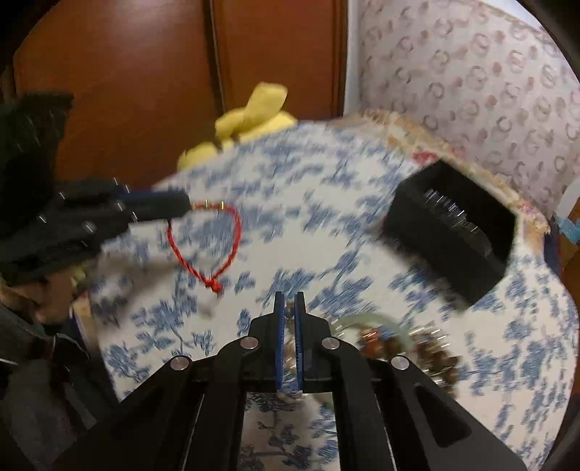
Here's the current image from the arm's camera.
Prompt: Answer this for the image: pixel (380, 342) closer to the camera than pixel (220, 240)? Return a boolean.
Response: True

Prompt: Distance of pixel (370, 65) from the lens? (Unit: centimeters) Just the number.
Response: 149.5

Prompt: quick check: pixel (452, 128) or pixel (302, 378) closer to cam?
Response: pixel (302, 378)

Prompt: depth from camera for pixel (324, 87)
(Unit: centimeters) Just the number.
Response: 98.6

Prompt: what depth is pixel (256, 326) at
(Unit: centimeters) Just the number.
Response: 9.3

